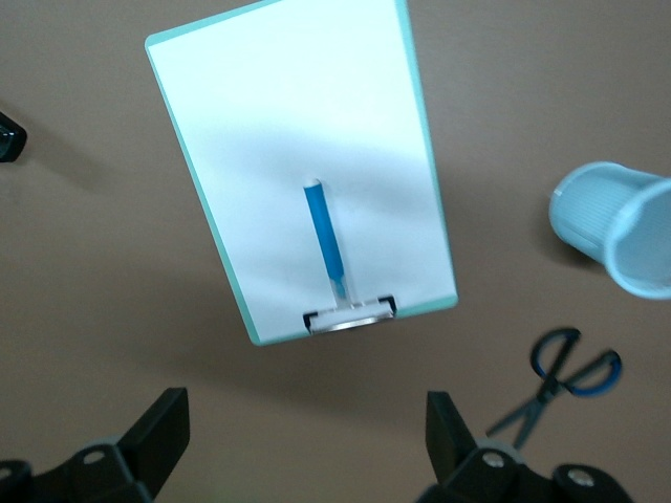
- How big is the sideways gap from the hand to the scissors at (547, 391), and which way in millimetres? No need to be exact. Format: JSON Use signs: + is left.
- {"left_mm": -241}
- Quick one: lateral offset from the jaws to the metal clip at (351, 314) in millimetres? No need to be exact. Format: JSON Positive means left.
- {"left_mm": -27}
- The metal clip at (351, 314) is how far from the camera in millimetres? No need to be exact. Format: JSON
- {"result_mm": 417}
